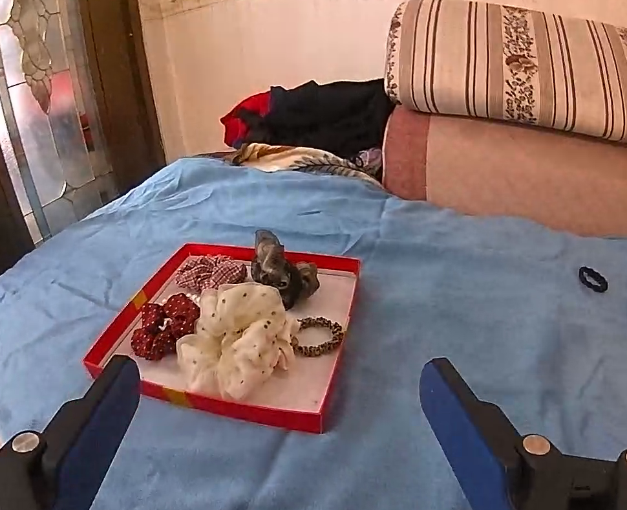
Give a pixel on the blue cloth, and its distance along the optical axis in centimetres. column 416, row 452, 30.4cm
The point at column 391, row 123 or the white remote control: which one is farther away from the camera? White remote control not found.
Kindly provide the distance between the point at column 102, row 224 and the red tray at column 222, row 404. About 57.1cm.
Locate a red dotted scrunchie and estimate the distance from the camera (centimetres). column 164, row 332, 40.2cm
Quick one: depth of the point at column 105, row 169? About 114.7cm.
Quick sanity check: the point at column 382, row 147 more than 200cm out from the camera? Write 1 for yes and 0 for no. 0
